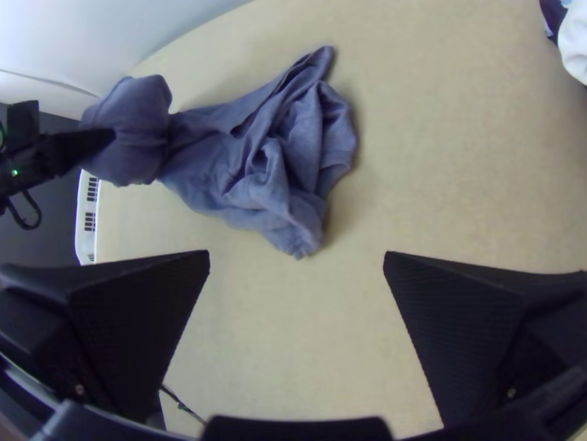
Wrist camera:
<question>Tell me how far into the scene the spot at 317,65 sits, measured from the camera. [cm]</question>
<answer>28.2 cm</answer>
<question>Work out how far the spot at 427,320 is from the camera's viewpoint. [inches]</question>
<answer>3.0 in</answer>
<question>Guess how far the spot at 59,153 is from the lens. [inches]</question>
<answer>8.0 in</answer>
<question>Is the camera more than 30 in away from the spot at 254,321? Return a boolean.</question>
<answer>false</answer>
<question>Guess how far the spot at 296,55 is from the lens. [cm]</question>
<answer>30.9 cm</answer>
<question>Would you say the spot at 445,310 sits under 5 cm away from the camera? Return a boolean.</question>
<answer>false</answer>
